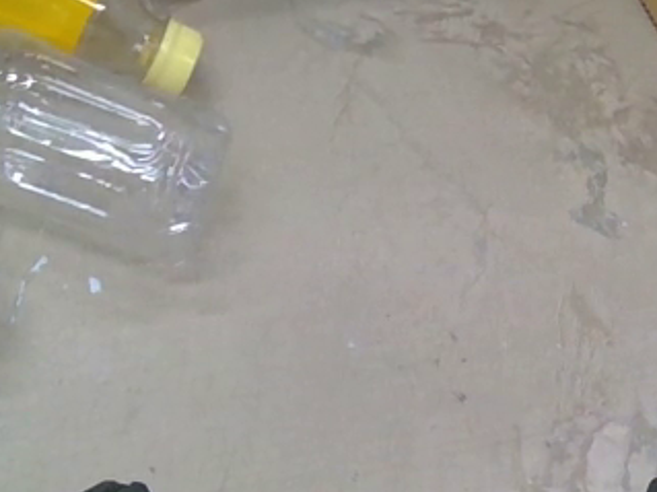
estimated 3D distance, the surface at x=231, y=213 to the surface at x=571, y=116	218 millimeters
the surface at x=396, y=1 depth value	497 millimeters
the surface at x=406, y=213 depth from viewpoint	442 millimeters
the surface at x=153, y=171 observed depth	340 millimeters
the surface at x=231, y=213 depth from viewpoint	408 millimeters
farther of the surface at x=571, y=116 and the surface at x=171, y=149	The surface at x=571, y=116
the surface at x=396, y=1 → the surface at x=171, y=149 length	207 millimeters
